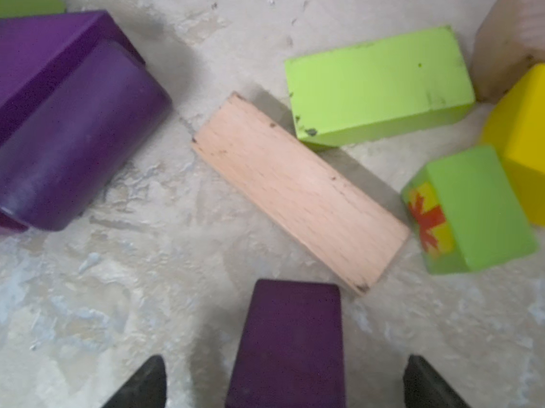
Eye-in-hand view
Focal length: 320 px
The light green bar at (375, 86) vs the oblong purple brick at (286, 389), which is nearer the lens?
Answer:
Going with the oblong purple brick.
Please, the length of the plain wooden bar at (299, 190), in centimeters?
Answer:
Roughly 7.4 centimeters at its longest.
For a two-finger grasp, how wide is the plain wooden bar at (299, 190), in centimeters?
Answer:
Roughly 2.4 centimeters.
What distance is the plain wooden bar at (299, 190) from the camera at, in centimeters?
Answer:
It's roughly 10.5 centimeters from the lens.
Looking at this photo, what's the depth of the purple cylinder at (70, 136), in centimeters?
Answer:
Looks like 10.3 centimeters.
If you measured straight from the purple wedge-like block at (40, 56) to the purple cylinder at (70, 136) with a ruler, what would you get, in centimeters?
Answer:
About 2.9 centimeters, straight-line.
